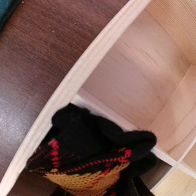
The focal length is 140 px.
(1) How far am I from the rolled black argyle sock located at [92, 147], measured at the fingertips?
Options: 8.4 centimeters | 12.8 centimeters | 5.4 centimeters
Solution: 5.4 centimeters
